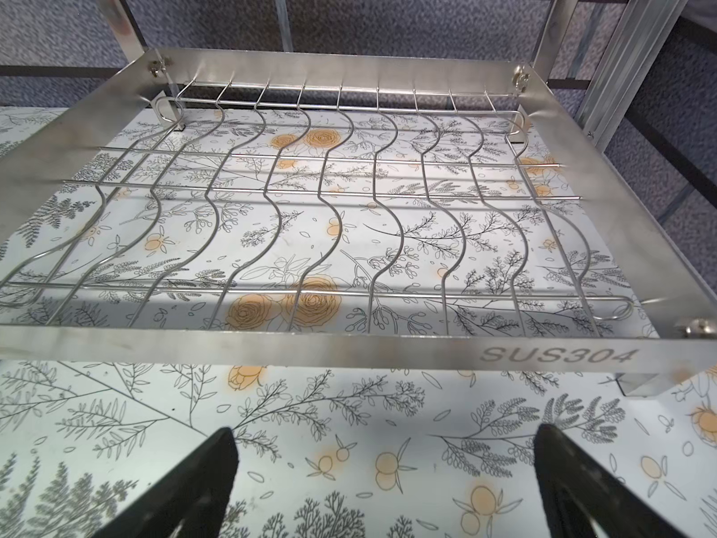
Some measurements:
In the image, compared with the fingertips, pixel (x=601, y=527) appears lower.
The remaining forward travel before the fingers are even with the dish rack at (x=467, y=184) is 238 mm.
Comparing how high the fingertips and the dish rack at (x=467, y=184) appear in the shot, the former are lower.
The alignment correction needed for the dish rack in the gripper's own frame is 80 mm to the right and 27 mm up.
